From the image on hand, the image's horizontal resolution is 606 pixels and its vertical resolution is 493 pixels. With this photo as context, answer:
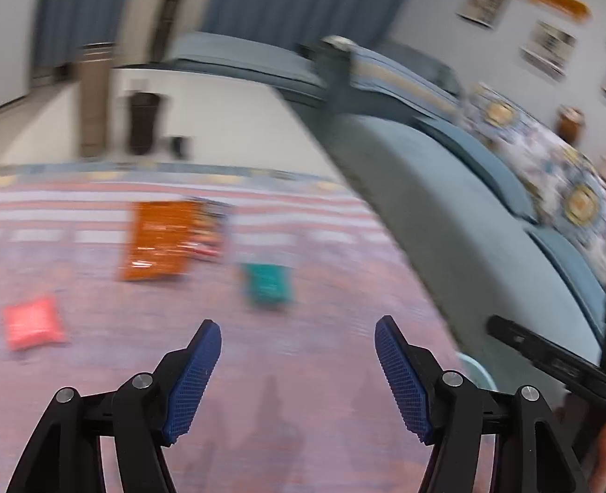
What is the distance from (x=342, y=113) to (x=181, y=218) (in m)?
0.980

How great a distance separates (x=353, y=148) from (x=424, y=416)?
106.1 centimetres

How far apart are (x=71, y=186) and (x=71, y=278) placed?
0.534 ft

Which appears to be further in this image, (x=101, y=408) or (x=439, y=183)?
(x=439, y=183)

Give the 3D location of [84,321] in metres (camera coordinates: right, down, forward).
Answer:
(-0.202, 0.068, 0.202)

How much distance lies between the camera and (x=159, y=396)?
6.6 cm

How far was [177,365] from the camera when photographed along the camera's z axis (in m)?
0.078

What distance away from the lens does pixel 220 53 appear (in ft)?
3.309

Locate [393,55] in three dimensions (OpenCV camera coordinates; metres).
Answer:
(0.675, -1.415, 1.713)

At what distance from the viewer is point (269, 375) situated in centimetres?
24.3

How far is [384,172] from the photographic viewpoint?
88.7 cm

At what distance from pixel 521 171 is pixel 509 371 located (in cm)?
83.9

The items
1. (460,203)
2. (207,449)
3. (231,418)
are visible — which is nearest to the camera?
(207,449)

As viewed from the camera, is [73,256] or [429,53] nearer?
[73,256]

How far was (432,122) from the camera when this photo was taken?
1.102 metres

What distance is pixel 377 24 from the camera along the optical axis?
5.916 ft

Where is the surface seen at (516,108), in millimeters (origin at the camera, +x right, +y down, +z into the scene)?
(994, -645, 943)

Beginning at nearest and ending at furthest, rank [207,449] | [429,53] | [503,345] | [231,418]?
[207,449] < [231,418] < [503,345] < [429,53]

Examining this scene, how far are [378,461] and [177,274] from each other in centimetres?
27.6

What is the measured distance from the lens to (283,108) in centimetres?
79.4

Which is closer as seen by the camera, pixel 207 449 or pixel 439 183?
pixel 207 449

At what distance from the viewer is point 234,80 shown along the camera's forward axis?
887 millimetres

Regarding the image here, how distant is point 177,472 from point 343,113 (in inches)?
47.37
